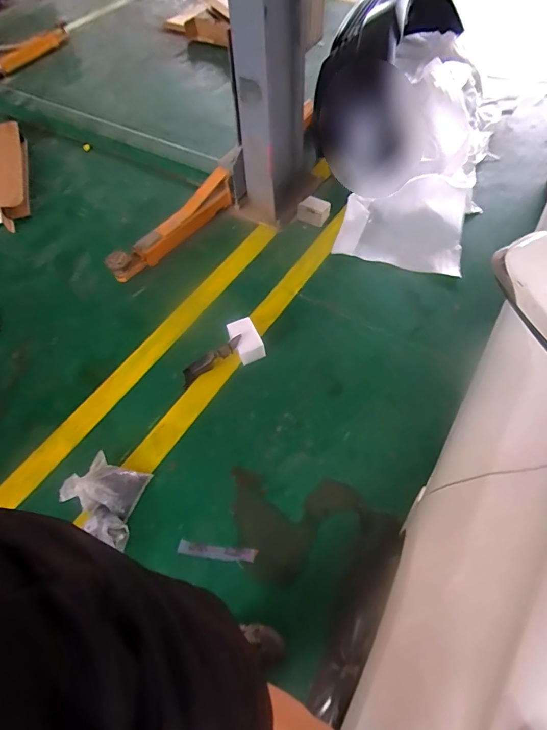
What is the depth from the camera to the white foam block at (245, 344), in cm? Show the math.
Edges: (236, 320), (257, 360)
True size across the view ≈ 19.6 cm
Size in pixels = √((257 − 236)² + (360 − 320)²) = 45 px
Focal length ≈ 400 px
Distance from the camera = focal length × true size ÷ size in pixels = 400 × 19.6 ÷ 45 = 174.2 cm
